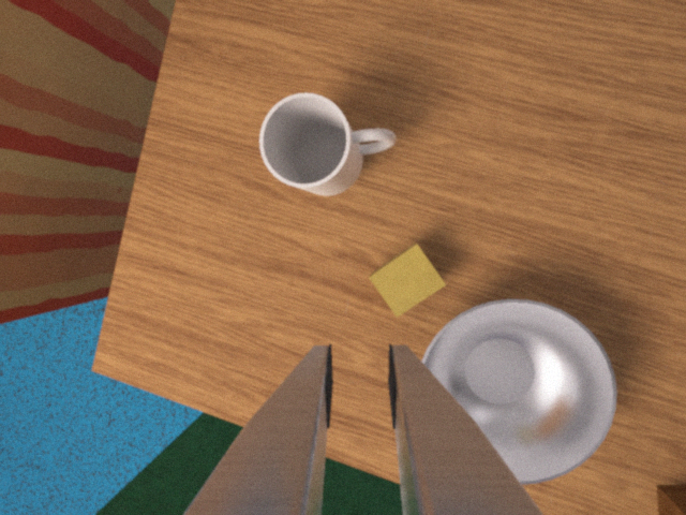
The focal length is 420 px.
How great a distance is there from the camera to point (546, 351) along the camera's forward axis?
1.414ft

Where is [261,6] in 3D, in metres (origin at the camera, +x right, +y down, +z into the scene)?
(-0.088, -0.268, 0.453)

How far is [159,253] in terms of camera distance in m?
0.49

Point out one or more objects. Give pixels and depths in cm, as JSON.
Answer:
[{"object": "bowl", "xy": [528, 383], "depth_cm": 44.1}, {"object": "mug", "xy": [316, 145], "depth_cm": 45.2}, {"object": "block", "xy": [406, 279], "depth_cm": 41.2}]

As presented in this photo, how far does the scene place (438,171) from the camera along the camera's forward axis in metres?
0.44

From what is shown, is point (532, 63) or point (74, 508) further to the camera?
point (74, 508)

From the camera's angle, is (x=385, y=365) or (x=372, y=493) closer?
(x=385, y=365)

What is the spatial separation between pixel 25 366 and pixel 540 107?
1.82m

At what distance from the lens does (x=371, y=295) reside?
46.1 centimetres

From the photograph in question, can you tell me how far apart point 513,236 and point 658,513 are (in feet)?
1.06

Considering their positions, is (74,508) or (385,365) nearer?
(385,365)

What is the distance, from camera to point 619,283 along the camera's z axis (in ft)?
1.39

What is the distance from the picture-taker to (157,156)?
0.48 m

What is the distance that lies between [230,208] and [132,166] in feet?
1.28

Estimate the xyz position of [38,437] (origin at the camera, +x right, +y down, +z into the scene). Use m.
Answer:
(-1.112, 0.655, 1.541)

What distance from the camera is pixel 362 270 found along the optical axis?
460 mm

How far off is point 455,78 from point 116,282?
1.459ft

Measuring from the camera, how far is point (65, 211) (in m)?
0.64
